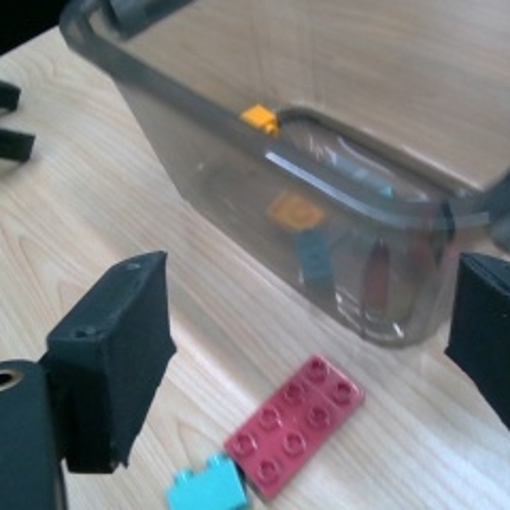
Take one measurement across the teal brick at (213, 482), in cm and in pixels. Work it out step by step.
True size ≈ 3.1 cm
Edges: (175, 482), (245, 482)
Size in the image = 245 - 175 = 70 px
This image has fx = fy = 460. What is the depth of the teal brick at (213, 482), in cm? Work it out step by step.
Distance from the camera = focal length × true size / size in the image = 460 × 3.1 / 70 = 20.4 cm
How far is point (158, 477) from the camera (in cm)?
21.6
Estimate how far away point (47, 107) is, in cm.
41.6
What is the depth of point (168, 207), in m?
0.318
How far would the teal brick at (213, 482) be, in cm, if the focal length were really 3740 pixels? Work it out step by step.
Distance from the camera = focal length × true size / size in the image = 3740 × 3.1 / 70 = 165.6 cm
